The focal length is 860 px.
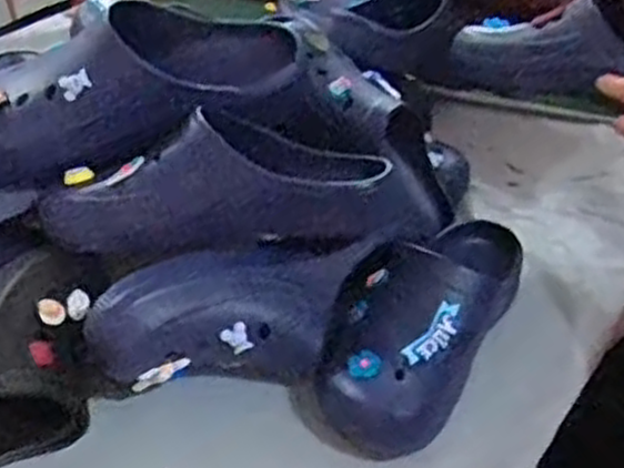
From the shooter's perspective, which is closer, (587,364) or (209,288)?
(209,288)

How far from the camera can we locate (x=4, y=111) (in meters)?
0.675

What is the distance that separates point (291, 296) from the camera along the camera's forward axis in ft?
2.187

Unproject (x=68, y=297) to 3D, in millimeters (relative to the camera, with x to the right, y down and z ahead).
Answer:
(-190, 50, 666)

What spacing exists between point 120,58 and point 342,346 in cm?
28.1

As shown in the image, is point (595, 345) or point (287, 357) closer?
point (287, 357)

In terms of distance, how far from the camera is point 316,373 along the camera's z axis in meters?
0.655

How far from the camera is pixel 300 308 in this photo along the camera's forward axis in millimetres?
665

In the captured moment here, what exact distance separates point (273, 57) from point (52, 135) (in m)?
0.194

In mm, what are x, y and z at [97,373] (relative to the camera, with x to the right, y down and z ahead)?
(-161, 104, 639)

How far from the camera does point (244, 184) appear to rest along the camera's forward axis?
0.667 meters

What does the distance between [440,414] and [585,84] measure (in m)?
0.321

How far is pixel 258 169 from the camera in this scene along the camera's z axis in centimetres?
66.2

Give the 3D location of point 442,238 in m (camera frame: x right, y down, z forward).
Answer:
(0.118, 0.005, 0.787)

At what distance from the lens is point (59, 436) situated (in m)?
0.616

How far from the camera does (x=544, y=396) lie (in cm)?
68.7

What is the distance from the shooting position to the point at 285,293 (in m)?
0.667

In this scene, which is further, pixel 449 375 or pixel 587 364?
pixel 587 364

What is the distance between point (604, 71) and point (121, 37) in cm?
40.1

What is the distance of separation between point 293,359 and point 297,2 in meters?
0.665

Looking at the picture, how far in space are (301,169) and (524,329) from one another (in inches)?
9.04
